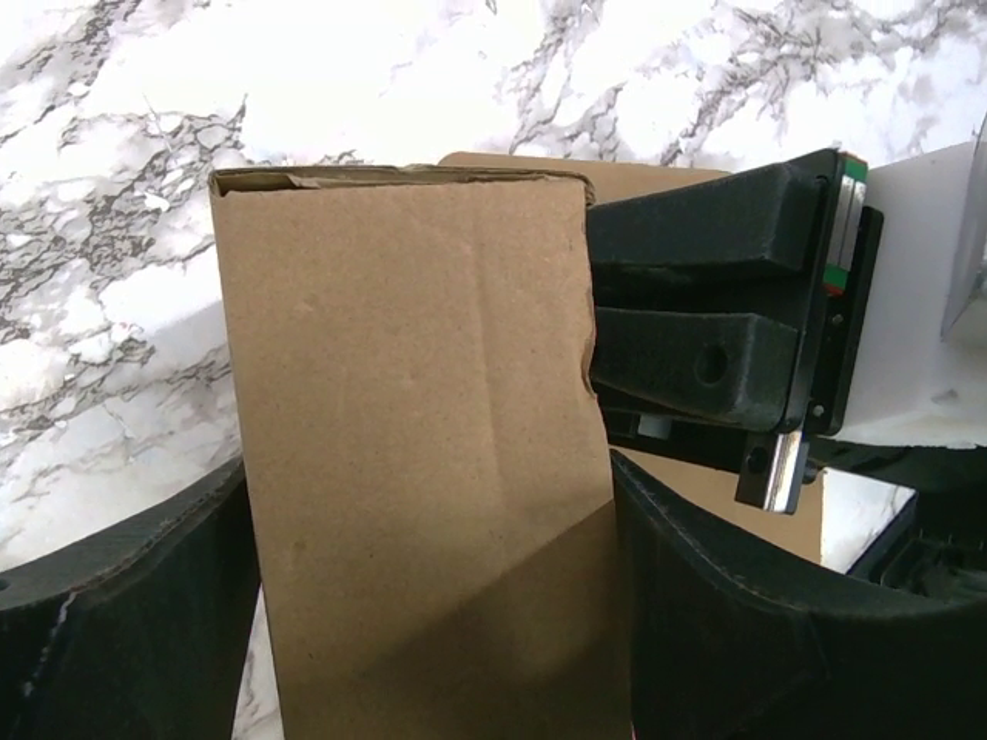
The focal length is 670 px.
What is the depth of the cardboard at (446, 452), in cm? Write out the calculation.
Physical size ≈ 6.0 cm
Opposite edges: (248, 470), (603, 439)
Size in pixels = √((603 − 248)² + (470 − 439)²) = 356 px
Depth = focal length × physical size ÷ size in pixels = 670 × 6.0 ÷ 356 = 11.3 cm
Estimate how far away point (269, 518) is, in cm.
10.8
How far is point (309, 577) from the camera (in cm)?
10.9
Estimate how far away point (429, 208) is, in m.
0.109
